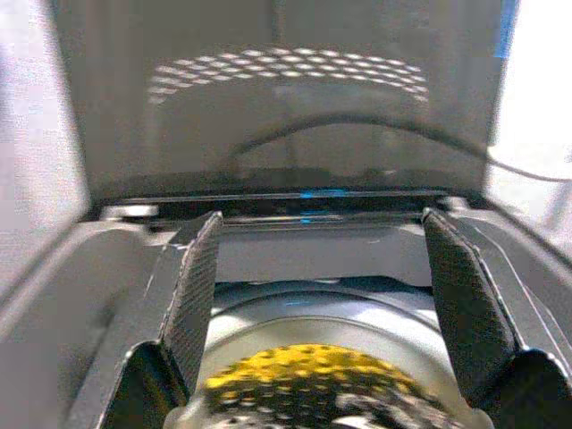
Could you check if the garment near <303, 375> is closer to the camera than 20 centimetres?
no

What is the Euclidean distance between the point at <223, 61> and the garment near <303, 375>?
39.2 centimetres

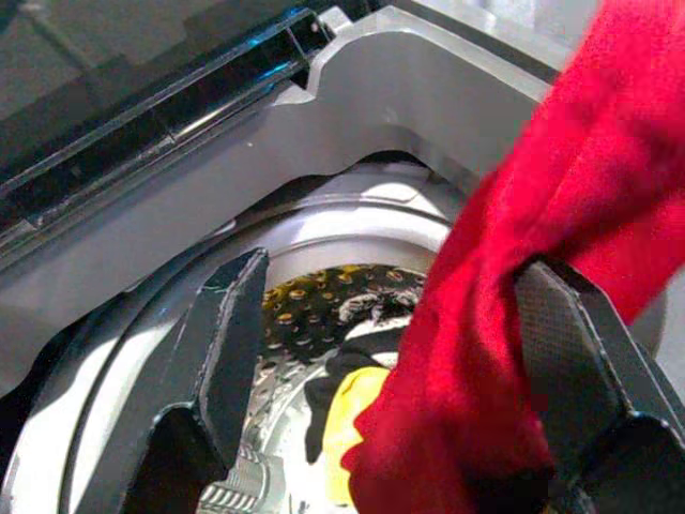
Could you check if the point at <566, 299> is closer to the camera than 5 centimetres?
no

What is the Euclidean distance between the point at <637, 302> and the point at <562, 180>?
3.3 centimetres

